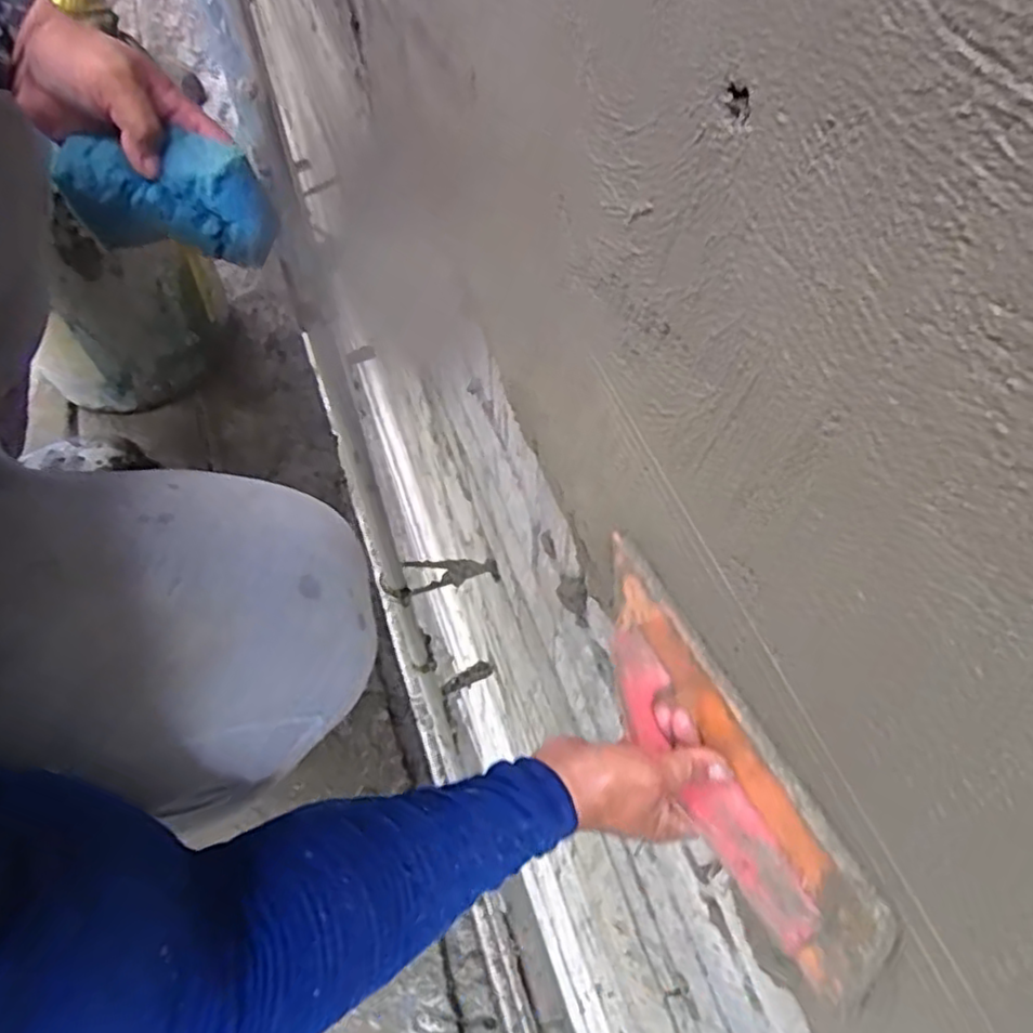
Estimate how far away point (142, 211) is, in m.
0.493
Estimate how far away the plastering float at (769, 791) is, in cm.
55.1
